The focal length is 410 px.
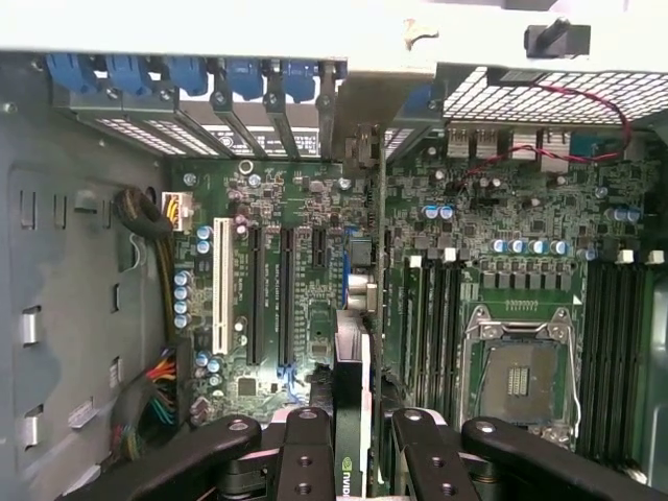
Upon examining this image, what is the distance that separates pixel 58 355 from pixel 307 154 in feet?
0.535

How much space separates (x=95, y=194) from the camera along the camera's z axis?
188 millimetres

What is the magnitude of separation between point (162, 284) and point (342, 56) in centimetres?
20.0

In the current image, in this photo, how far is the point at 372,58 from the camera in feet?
0.372

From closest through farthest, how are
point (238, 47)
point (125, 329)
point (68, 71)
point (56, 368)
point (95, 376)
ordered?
1. point (238, 47)
2. point (68, 71)
3. point (56, 368)
4. point (95, 376)
5. point (125, 329)

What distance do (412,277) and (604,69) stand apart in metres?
0.167

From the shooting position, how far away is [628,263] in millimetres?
258

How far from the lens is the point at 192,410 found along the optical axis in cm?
26.3

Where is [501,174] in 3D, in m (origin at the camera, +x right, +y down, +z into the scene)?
(0.110, -0.052, 0.266)

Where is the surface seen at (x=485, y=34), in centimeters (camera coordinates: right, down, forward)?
(4.3, -6.3, 11.6)

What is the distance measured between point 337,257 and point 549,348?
0.155 meters

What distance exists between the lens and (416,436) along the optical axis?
0.096 metres

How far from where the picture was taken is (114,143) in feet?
0.663

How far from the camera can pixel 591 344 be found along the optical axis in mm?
272

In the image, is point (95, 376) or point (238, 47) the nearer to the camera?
point (238, 47)

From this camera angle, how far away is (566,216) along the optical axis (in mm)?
270

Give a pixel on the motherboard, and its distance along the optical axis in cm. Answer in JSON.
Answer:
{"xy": [313, 198], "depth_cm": 26.6}

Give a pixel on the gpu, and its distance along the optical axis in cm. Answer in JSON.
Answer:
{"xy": [352, 397], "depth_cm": 12.6}

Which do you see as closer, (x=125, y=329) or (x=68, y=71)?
(x=68, y=71)
